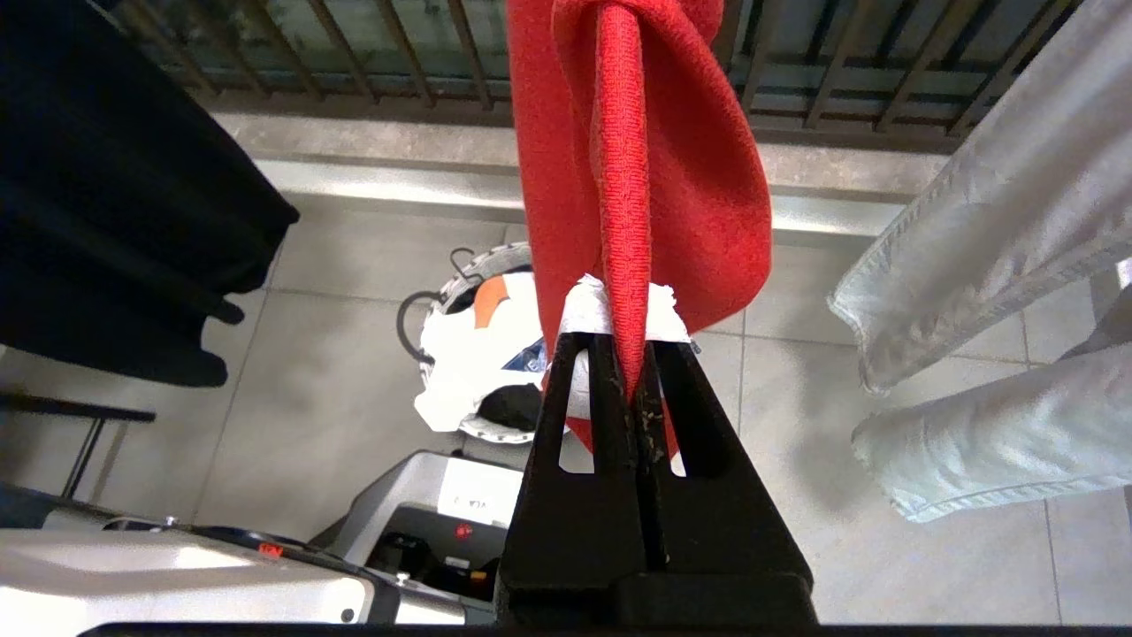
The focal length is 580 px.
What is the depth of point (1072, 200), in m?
0.474
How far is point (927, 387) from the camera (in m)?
1.172
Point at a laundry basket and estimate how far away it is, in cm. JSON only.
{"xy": [505, 259], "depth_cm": 105.6}
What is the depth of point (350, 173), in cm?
137.8
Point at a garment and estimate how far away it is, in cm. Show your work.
Position in the image: (147, 218)
Endpoints: (149, 61), (149, 379)
Apparent size = 379 - 61 = 318 px
Real size ≈ 40.9 cm
Distance = focal length * real size / apparent size = 580 * 40.9 / 318 = 74.6 cm
